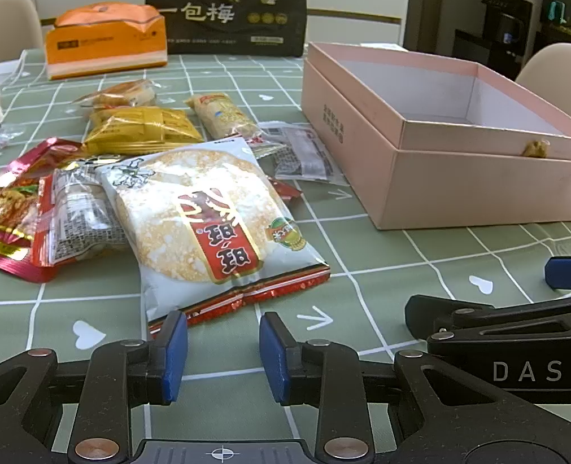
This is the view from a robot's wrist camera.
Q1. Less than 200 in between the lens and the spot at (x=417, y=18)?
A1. Yep

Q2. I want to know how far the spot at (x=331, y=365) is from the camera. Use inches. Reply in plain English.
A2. That's 3.7 in.

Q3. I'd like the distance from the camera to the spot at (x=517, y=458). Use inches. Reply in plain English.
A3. Depth: 2.2 in.

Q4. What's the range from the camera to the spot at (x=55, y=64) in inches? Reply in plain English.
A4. The depth is 17.2 in.

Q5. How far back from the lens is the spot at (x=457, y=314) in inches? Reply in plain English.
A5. Estimated at 5.5 in.

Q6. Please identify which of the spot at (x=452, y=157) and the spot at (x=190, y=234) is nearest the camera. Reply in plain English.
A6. The spot at (x=190, y=234) is in front.

